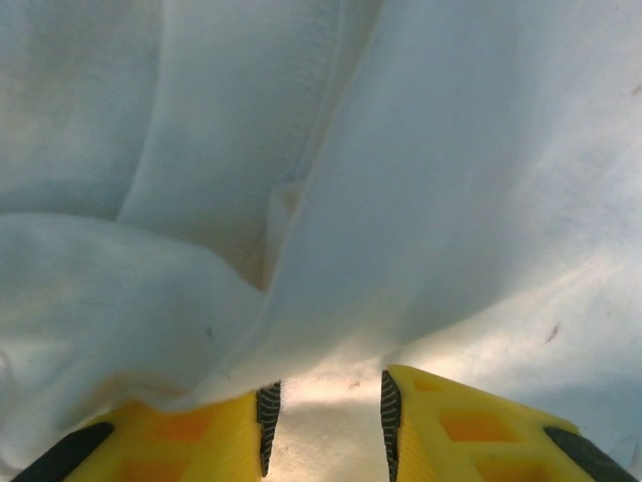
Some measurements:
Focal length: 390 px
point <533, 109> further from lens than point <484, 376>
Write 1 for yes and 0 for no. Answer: 0
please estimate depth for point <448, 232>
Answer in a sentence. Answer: Point <448, 232> has a depth from the camera of 9 centimeters.
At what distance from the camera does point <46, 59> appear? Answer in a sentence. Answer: Measured from the camera, point <46, 59> is 5 centimeters away.
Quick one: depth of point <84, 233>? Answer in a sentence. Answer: From the viewpoint of this photo, point <84, 233> is 7 centimeters away.
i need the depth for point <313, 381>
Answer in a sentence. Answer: Measured from the camera, point <313, 381> is 11 centimeters away.
